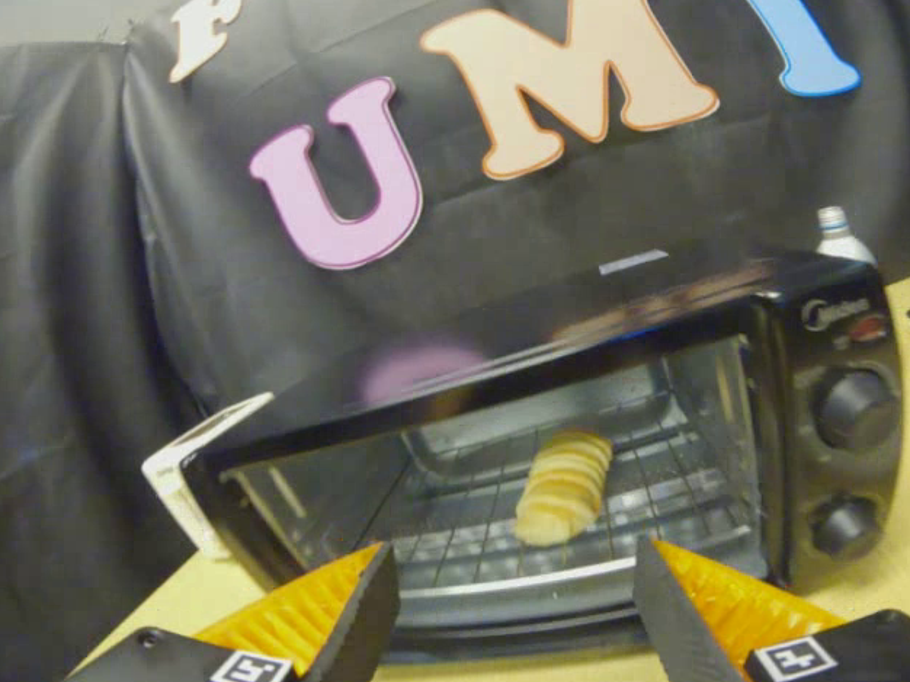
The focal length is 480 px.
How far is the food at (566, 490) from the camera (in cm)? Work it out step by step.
Actual size: about 4.4 cm
Edges: (528, 478), (602, 502)
Size in pixels = sqrt((602 - 528)^2 + (502 - 478)^2) = 78 px
Distance from the camera = focal length * actual size / size in pixels = 480 * 4.4 / 78 = 27.1 cm
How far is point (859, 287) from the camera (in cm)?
13.8
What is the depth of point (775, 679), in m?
0.05
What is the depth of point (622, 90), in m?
0.53
